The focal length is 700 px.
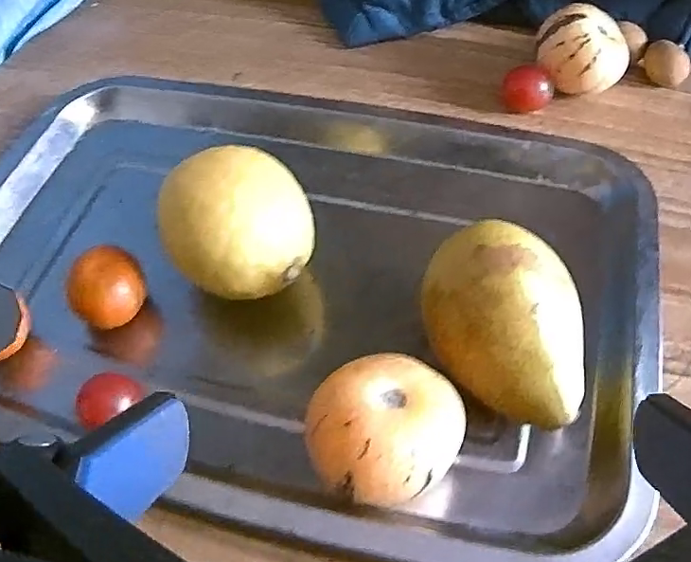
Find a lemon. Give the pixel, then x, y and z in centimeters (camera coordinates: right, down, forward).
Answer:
(234, 224), at (-3.9, -2.0, 24.8)

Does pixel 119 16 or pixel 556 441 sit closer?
pixel 556 441

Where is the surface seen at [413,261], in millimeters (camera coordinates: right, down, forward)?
(28, -8, 291)

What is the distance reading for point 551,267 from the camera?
225mm

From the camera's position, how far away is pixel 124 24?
1.413 ft

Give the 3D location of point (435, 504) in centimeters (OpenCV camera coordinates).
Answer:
(2.8, 7.3, 22.3)

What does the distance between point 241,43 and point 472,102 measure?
0.480 ft

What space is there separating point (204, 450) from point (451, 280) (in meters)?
0.104

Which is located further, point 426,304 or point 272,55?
point 272,55

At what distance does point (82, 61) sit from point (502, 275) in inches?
12.26

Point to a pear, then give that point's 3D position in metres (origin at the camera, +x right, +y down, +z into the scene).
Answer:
(501,321), at (0.048, 0.013, 0.217)

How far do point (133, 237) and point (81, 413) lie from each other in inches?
3.87

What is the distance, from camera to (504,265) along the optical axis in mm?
222

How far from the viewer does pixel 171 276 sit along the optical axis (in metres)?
0.292

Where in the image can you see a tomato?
(109,395)

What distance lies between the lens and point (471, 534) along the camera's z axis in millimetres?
211

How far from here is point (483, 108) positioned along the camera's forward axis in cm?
35.5

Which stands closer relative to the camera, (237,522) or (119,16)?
(237,522)

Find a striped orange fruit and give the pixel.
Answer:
[381, 427]

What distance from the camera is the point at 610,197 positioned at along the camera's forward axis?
0.983 feet

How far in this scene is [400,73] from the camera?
378 millimetres

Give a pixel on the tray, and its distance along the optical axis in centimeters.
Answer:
(630, 183), 29.3 centimeters
